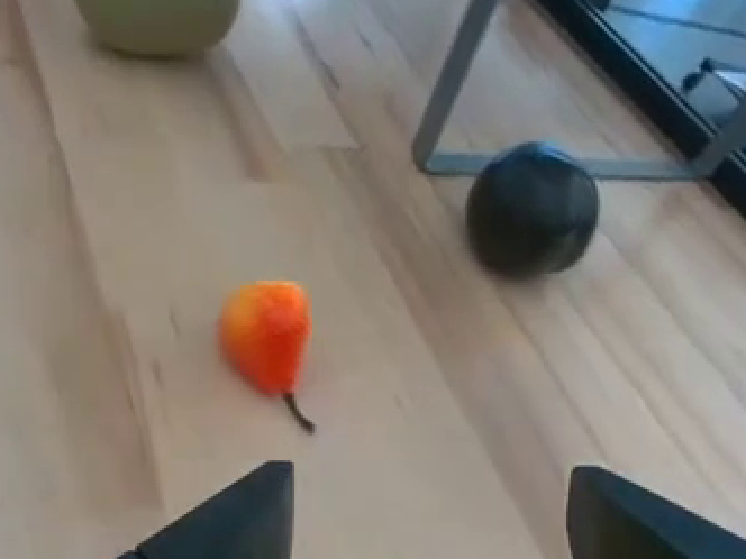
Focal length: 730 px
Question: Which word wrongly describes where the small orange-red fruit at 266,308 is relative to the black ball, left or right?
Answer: right

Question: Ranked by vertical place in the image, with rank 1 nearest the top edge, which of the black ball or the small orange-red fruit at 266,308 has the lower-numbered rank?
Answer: the black ball

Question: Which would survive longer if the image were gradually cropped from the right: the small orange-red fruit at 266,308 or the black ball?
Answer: the small orange-red fruit

